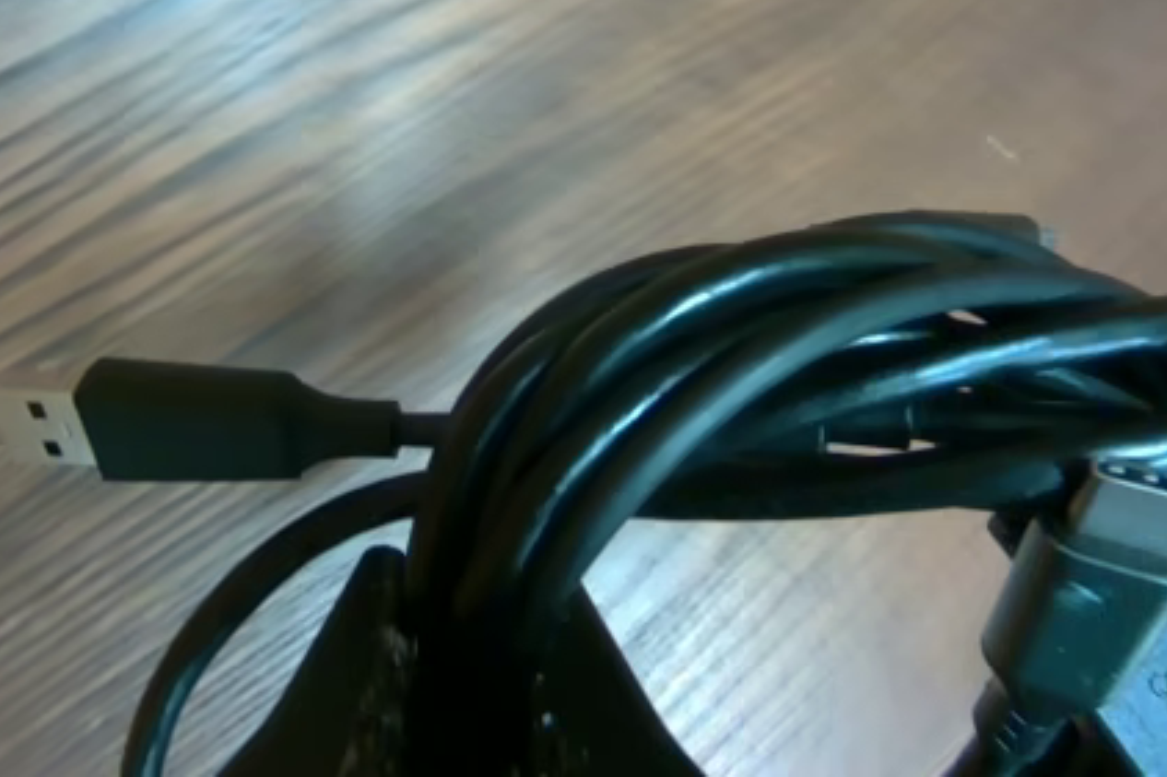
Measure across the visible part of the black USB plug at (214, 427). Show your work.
Real span ≈ 1.6 cm
Endpoints: (214, 366), (214, 479)
Apparent span = 479 - 366 = 113 px
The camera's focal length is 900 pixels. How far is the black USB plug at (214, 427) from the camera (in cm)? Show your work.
Depth = focal length * real span / apparent span = 900 * 1.6 / 113 = 12.7 cm
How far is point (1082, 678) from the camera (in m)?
0.09
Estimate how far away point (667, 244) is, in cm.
20.4
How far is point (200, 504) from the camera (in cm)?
18.2
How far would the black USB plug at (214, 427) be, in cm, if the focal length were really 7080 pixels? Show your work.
Depth = focal length * real span / apparent span = 7080 * 1.6 / 113 = 100.2 cm
